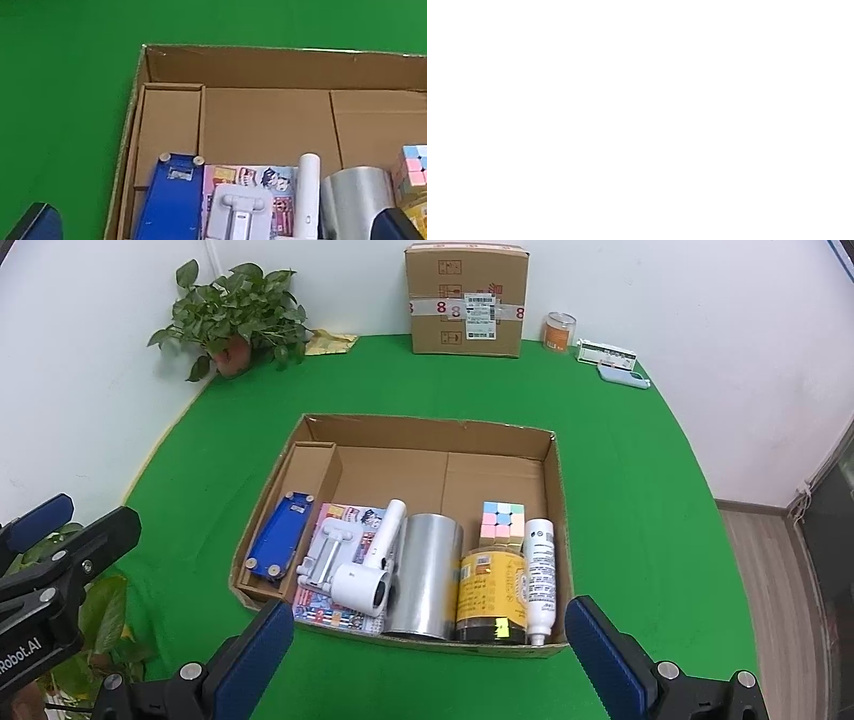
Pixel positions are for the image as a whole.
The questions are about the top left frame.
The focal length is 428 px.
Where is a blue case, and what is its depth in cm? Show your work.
Location: (166, 220)
Endpoints: (137, 213), (201, 223)
Span in the image = sqrt((201 - 137)**2 + (223 - 213)**2) = 65 px
True span ~ 6.7 cm
Depth = focal length * true span / span in the image = 428 * 6.7 / 65 = 44.1 cm
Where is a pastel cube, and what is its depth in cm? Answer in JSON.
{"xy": [418, 167], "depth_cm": 43.6}
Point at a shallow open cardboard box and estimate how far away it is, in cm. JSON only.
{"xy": [296, 56], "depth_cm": 56.7}
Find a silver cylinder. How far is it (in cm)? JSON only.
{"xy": [354, 233], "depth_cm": 38.3}
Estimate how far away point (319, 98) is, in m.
0.597
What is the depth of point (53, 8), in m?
0.783
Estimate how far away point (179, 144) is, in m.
0.486
